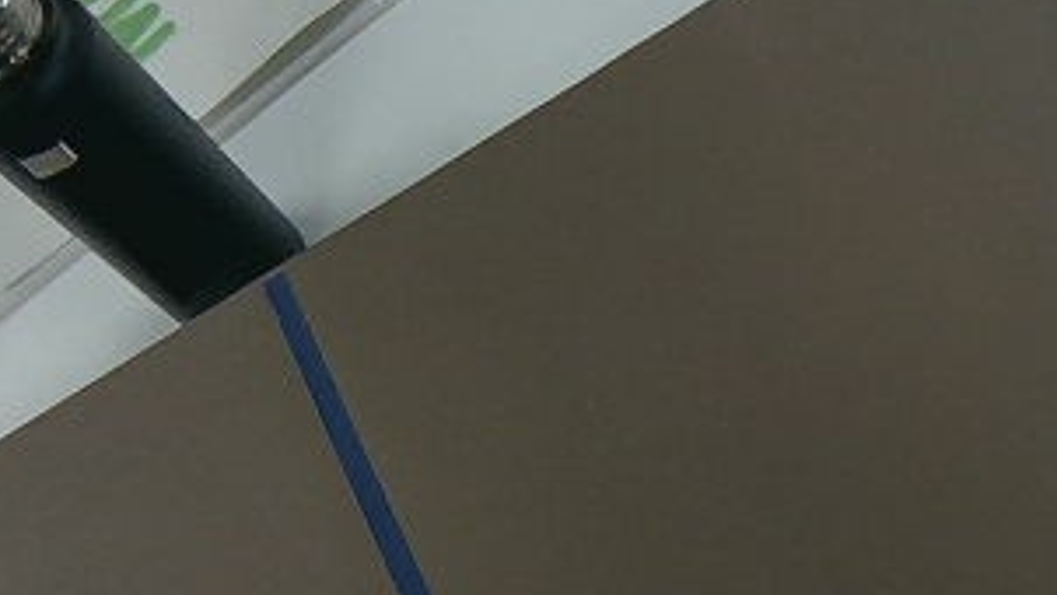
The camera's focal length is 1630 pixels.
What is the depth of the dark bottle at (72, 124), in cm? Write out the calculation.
Physical size ≈ 7.0 cm
Edges: (14, 183), (135, 61)
Apparent size = √((135 - 14)² + (183 - 61)²) = 172 px
Distance from the camera = focal length · physical size / apparent size = 1630 · 7.0 / 172 = 66.3 cm
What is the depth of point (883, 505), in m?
0.541
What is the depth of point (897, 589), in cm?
52.7
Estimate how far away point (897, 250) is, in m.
0.583
